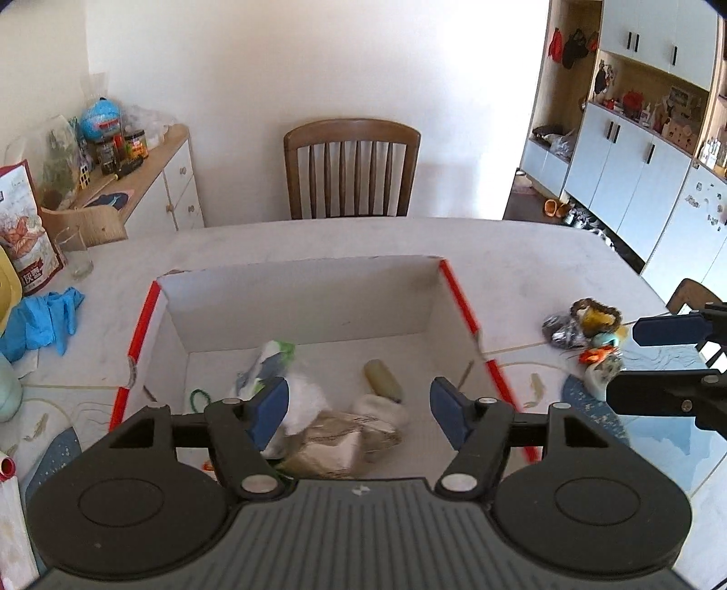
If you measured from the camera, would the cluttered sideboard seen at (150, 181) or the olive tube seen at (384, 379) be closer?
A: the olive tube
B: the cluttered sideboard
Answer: A
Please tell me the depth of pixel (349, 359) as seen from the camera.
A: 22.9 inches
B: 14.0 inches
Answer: B
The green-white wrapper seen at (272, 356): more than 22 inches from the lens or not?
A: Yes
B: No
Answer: B
